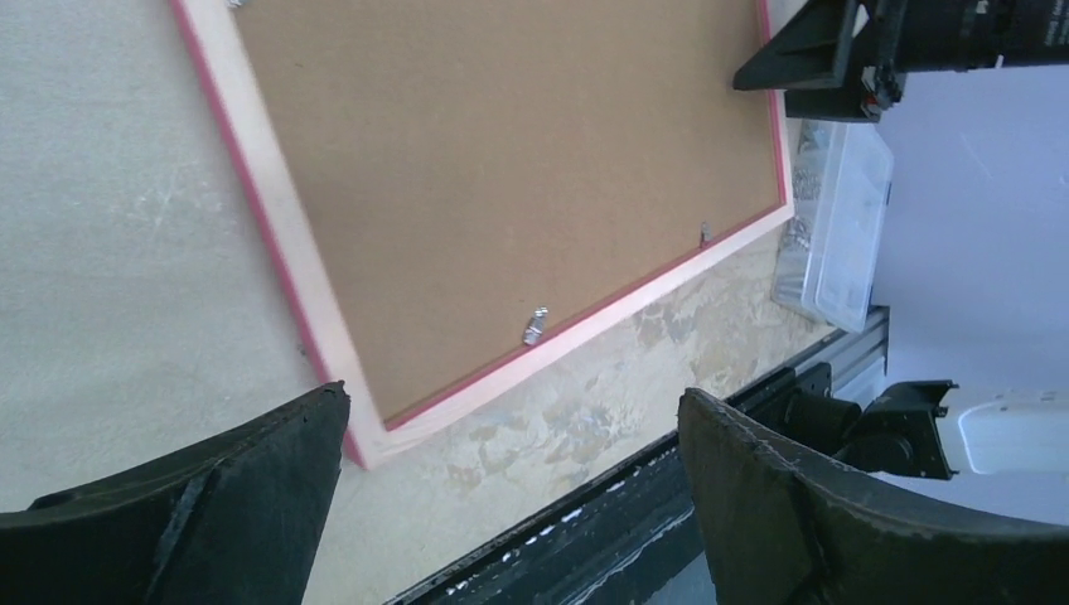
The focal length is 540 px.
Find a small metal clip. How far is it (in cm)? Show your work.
Position in the image: (536, 324)
Opposite edges: (526, 344), (545, 307)
Span in the image = sqrt((545 - 526)^2 + (344 - 307)^2) = 42 px
Physical span: about 2.4 cm
Distance = focal length * physical span / span in the image = 540 * 2.4 / 42 = 30.9 cm
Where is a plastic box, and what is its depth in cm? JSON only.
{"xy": [843, 160], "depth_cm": 51.3}
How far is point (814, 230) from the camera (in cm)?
50.5
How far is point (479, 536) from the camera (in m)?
0.32
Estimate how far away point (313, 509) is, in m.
0.12
